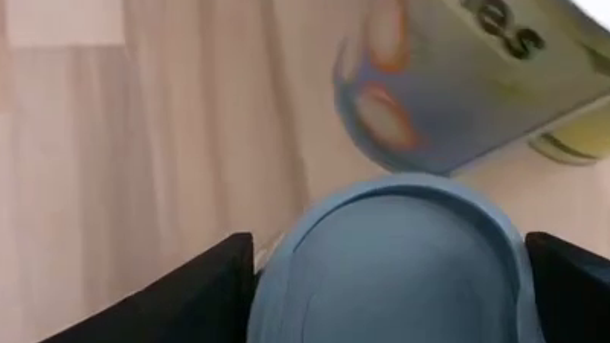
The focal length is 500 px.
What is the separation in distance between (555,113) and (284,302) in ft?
0.244

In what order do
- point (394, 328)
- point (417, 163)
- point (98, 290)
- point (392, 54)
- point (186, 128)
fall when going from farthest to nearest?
point (186, 128), point (98, 290), point (417, 163), point (392, 54), point (394, 328)

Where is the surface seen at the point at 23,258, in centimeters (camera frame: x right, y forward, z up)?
(-9.8, 18.1, -3.0)

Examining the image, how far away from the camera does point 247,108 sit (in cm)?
21.5

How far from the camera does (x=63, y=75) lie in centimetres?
20.0

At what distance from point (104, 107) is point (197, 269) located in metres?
0.136

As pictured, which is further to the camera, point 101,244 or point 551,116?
point 101,244

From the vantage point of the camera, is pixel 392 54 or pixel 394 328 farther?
pixel 392 54

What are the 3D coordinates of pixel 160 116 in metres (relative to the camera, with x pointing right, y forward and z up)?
(-0.058, 0.205, 0.022)

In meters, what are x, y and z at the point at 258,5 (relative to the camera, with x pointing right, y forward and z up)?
(-0.021, 0.228, 0.076)

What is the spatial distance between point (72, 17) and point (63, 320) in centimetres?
11.7

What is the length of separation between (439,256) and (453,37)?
0.161 feet

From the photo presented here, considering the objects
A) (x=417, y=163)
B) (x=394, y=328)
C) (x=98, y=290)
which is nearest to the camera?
(x=394, y=328)

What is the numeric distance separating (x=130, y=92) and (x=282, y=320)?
14.0cm

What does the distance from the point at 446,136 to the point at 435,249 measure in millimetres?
44

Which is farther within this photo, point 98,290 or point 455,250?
point 98,290

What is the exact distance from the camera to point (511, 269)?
99 millimetres

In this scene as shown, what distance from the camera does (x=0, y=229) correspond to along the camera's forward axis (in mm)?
182

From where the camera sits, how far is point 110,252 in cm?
18.8

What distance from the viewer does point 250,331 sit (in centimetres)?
9.4

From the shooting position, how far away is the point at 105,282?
185 millimetres

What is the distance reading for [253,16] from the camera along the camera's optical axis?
0.226m

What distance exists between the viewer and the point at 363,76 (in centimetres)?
15.3
